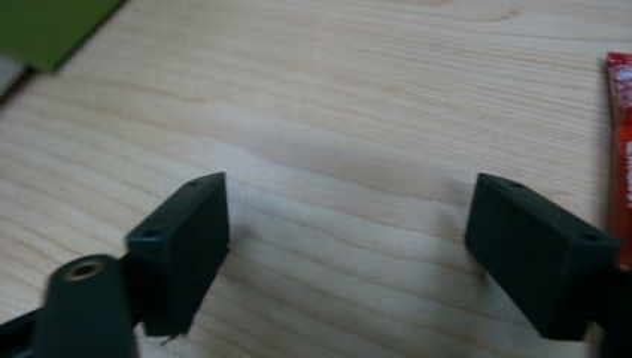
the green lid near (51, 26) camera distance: 13.3 centimeters.
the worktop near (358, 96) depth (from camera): 13.1 centimeters.
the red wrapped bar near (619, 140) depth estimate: 11.2 centimeters.
